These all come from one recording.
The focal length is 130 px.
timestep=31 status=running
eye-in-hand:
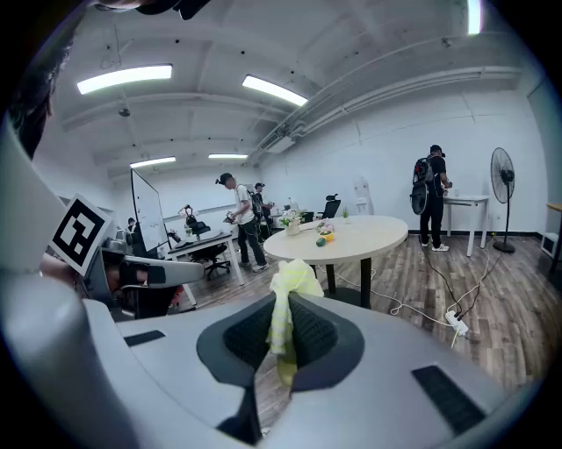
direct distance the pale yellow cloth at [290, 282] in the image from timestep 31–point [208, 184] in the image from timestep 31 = 5.66 metres
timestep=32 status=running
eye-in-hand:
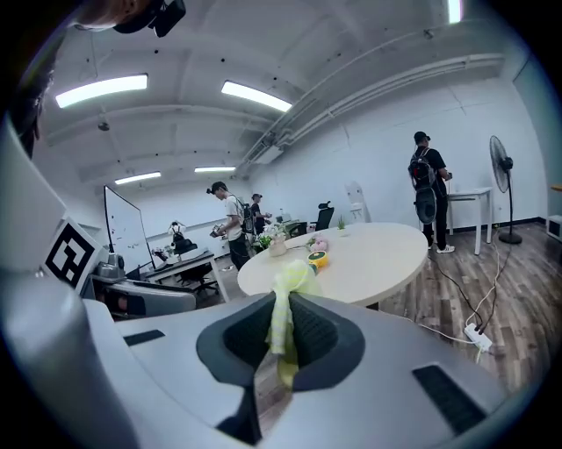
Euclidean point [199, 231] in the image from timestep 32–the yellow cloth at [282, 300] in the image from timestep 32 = 5.19 metres
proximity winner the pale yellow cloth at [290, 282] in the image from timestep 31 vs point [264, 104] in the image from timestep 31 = the pale yellow cloth at [290, 282] in the image from timestep 31
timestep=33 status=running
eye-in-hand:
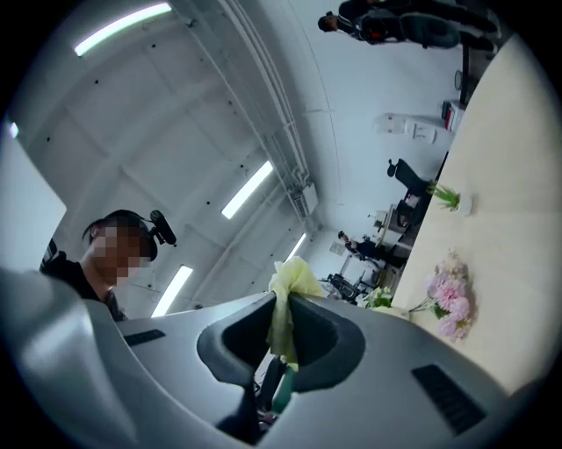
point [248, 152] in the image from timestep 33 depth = 2.88 metres
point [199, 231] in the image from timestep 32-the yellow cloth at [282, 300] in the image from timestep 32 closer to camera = the yellow cloth at [282, 300] in the image from timestep 32
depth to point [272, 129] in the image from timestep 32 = 3.20 metres
